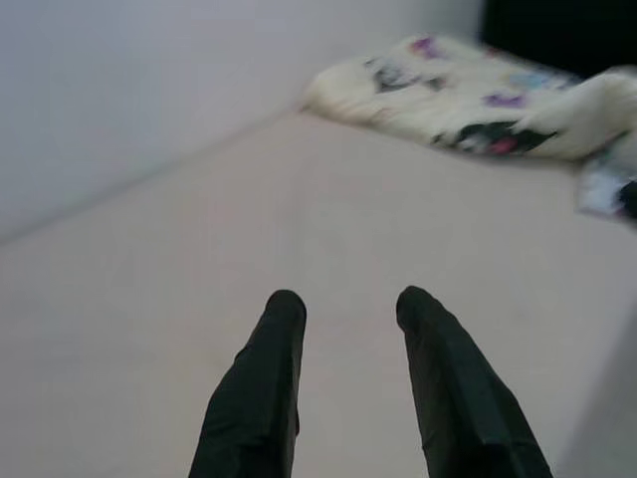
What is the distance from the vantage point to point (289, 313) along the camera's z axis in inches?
3.79

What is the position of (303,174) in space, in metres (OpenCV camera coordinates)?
(-0.037, -0.127, 0.839)

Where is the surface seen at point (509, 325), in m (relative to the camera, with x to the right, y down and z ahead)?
(0.251, 0.118, 0.541)

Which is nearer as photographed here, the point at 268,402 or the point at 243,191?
the point at 268,402

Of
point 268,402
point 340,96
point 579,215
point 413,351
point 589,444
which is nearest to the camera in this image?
point 268,402

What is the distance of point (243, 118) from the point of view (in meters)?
0.975

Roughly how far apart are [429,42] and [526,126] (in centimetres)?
59.5

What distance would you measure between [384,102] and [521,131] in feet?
1.034

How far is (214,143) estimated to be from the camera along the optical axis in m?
0.948

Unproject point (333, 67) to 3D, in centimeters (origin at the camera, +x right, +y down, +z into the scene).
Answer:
(3.4, -44.0, 105.9)

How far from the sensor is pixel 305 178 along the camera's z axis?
82.7 cm

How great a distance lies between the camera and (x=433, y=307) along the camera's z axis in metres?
0.093

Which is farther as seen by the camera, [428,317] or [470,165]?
[470,165]

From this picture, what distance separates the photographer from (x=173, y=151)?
0.889 meters

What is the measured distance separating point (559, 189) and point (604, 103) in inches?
6.59

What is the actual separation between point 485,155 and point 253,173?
1.604 feet

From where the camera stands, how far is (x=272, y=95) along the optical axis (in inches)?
39.69

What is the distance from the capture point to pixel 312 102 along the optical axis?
3.389ft

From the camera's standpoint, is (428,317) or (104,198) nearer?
(428,317)

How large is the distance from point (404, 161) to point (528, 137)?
0.242 metres

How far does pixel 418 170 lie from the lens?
2.728 ft

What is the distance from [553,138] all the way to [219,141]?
712 mm

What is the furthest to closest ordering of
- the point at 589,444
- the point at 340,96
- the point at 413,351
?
1. the point at 340,96
2. the point at 589,444
3. the point at 413,351
